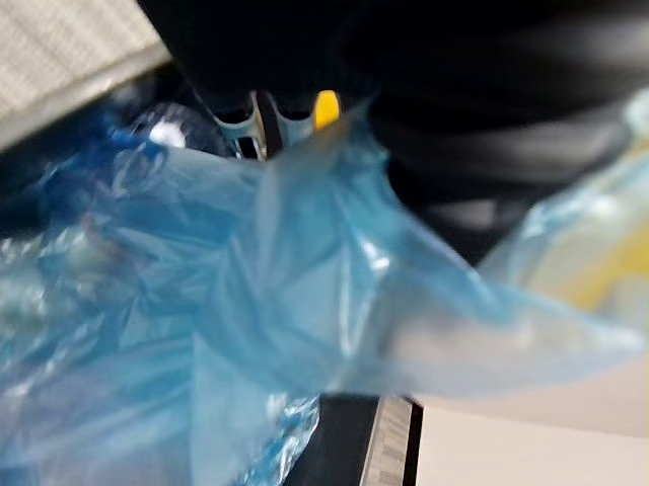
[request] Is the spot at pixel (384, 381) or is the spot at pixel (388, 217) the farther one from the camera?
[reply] the spot at pixel (384, 381)
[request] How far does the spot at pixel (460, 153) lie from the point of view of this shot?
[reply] 6.0 cm
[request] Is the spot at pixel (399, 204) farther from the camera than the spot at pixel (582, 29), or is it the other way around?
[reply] the spot at pixel (399, 204)
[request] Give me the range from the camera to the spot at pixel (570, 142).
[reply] 5.3 cm
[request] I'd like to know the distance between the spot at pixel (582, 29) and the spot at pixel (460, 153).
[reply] 2.5 cm
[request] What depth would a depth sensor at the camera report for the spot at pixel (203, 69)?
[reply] 6.6 cm
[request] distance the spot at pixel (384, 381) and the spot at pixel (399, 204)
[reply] 10.9 cm
